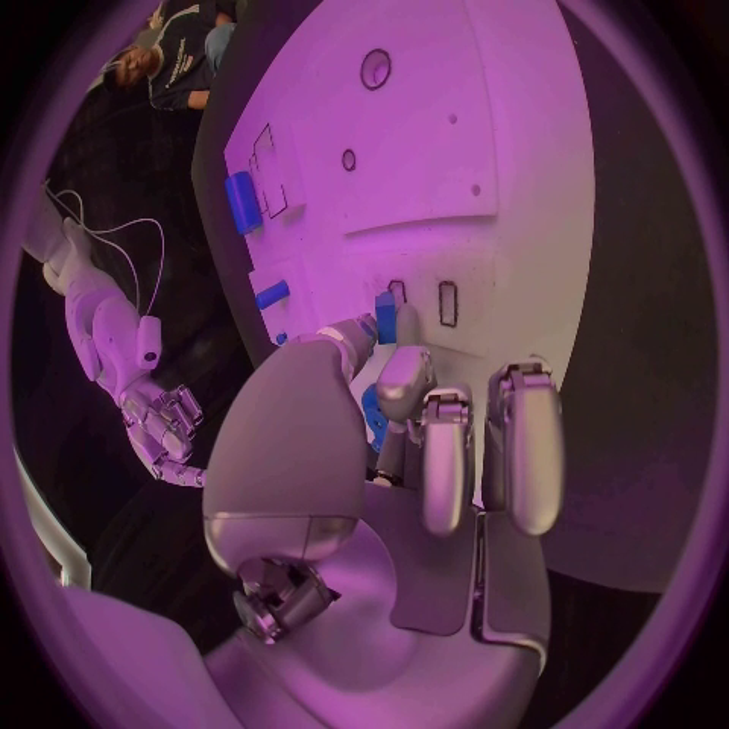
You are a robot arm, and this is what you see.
Seen from the camera, pixel x=195, y=316 lies at a depth of 72.1cm.
The depth of pixel x=228, y=398 is 93.7cm.
Measured from the camera, the closer of pixel x=254, y=254 and pixel x=281, y=201 is pixel x=281, y=201.
Measured from the camera, pixel x=435, y=248 is 11.5cm away.
The depth of pixel x=362, y=239 is 14.7cm.
